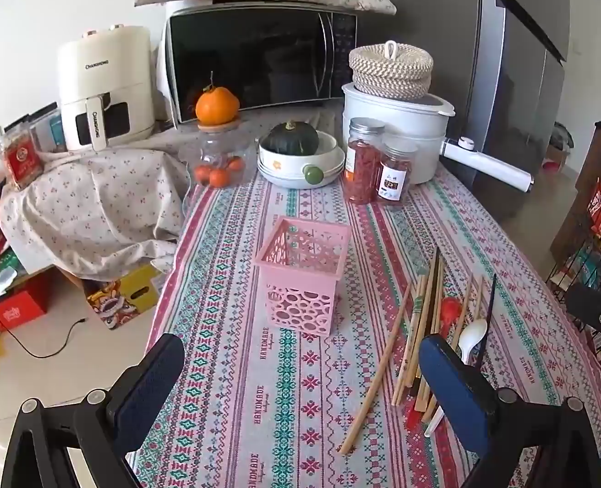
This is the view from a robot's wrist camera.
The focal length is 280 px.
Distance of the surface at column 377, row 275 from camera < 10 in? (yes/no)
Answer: no
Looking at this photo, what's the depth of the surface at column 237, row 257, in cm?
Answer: 39.0 cm
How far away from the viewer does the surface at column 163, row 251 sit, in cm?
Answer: 63.5 cm
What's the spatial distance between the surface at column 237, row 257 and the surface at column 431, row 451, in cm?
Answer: 34.1 cm
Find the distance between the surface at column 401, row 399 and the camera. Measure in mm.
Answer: 234 mm
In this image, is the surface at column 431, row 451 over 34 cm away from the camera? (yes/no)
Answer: no
